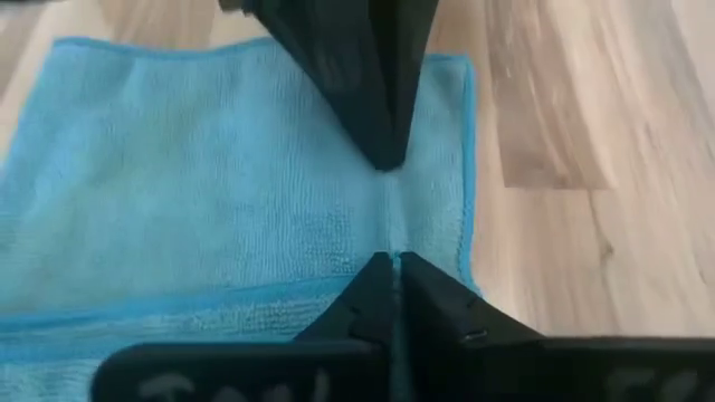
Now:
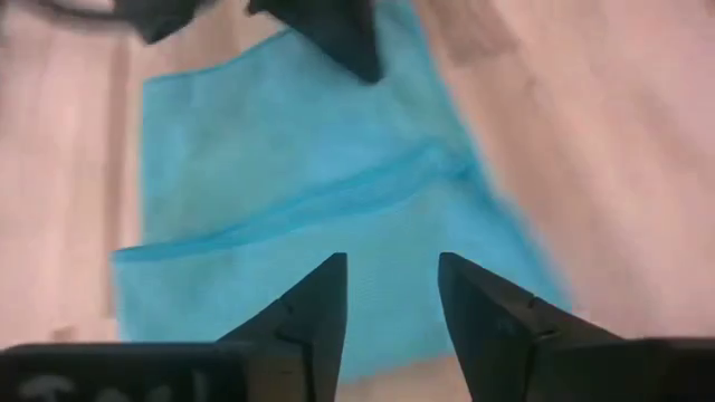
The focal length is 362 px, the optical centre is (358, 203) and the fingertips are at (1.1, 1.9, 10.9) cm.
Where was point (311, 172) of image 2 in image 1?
[248, 264]
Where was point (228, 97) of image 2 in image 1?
[171, 107]
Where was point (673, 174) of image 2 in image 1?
out of view
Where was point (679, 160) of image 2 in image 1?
out of view
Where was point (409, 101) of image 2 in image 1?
[425, 215]
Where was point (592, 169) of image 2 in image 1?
out of view
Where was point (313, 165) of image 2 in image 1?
[255, 257]
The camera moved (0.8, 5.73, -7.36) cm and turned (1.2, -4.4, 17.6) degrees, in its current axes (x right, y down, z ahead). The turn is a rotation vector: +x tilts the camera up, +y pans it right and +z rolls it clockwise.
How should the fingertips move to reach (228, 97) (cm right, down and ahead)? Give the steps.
In image 1: (171, 107)
Lens distortion: small
Without the rotation = (171, 107) rotated by (-1.2, 4.4, -17.6) degrees = (187, 173)
Parallax in y = 173 − 97 = 76 px
Pixels from centre = 173 − 203 = -30 px
Depth = (focal length × move down − pixels from centre × move ahead) ÷ parallax = (362 × 5.73 − (-30) × (-7.36)) ÷ 76 = (2074.26 − 220.8) ÷ 76 = 1853.46 ÷ 76 = 24.4 cm
Right of the camera = (x − centre x) × depth ÷ focal length = (228 − 358) × 24.4 ÷ 362 = -8.8 cm
Down from the camera = (y − centre y) × depth ÷ focal length = (97 − 203) × 24.4 ÷ 362 = -7.1 cm
Offset = (right, down, depth) − fingertips = (-8.8, -7.1, 24.4) − (1.1, 1.9, 10.9) = (-9.9, -9.0, 13.5) cm
Between the fingers? no
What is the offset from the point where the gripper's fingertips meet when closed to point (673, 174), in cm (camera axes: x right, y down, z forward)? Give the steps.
In image 1: out of view, so can't triangulate
Depth ≈ 16.7 cm
Right of the camera ≈ 14.7 cm
Down from the camera ≈ -1.3 cm
Offset = (right, down, depth) − fingertips = (14.7, -1.3, 16.7) − (1.1, 1.9, 10.9) = (13.6, -3.2, 5.8) cm
Between the fingers? no
